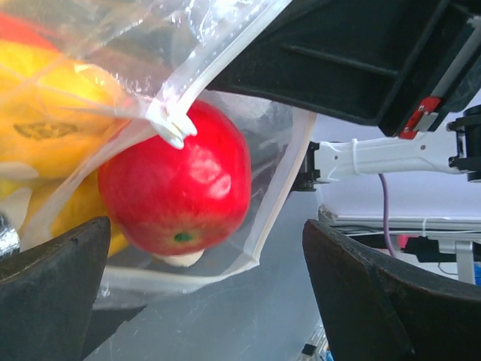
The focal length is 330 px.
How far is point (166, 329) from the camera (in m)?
0.46
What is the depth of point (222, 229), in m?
0.14
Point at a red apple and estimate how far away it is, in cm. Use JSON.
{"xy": [174, 192], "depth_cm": 13.1}
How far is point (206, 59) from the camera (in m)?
0.12
